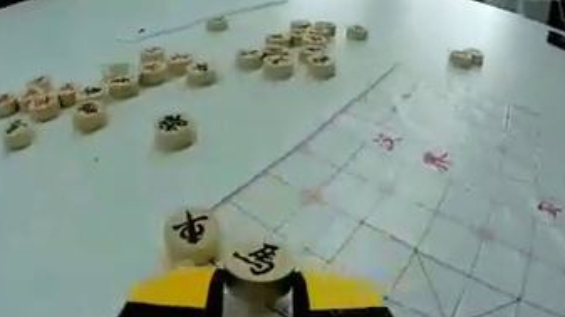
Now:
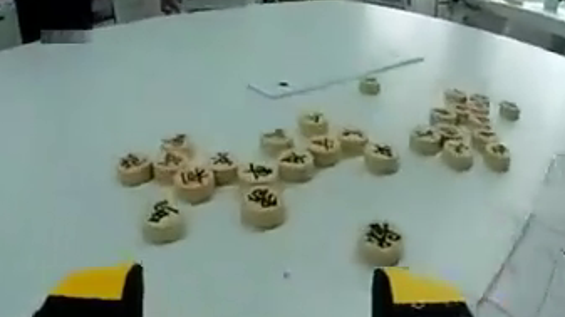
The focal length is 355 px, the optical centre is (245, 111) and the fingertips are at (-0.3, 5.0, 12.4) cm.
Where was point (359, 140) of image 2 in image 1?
[184, 61]
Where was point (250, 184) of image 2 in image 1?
[83, 101]
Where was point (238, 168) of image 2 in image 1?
[77, 91]
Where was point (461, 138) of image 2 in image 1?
[286, 54]
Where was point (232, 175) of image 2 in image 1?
[72, 97]
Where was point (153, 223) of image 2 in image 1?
[8, 135]
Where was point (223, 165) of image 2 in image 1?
[66, 91]
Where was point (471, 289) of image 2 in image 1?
[254, 165]
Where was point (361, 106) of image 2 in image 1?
[204, 40]
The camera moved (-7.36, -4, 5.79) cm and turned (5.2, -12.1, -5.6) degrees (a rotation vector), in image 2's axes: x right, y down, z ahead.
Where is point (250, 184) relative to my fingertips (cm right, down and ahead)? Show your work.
Same point in image 1: (83, 101)
Lens distortion: too large to triangulate
Depth by eye ~ 22.3 cm
Right of the camera = (x - centre x) * depth / focal length = (250 - 245) * 22.3 / 355 = 0.3 cm
Down from the camera = (y - centre y) * depth / focal length = (184 - 111) * 22.3 / 355 = 4.6 cm
Offset = (right, down, depth) - fingertips = (0.3, 4.6, 22.3) - (-0.3, 5.0, 12.4) = (0.6, -0.4, 9.9) cm
Would the fingertips close on that exact spot? no
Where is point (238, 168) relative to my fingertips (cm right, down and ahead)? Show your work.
Same point in image 1: (77, 91)
Lens distortion: too large to triangulate
Depth by eye ~ 23.6 cm
Right of the camera = (x - centre x) * depth / focal length = (238 - 245) * 23.6 / 355 = -0.5 cm
Down from the camera = (y - centre y) * depth / focal length = (168 - 111) * 23.6 / 355 = 3.8 cm
Offset = (right, down, depth) - fingertips = (-0.5, 3.8, 23.6) - (-0.3, 5.0, 12.4) = (-0.2, -1.2, 11.2) cm
Would the fingertips close on that exact spot? no
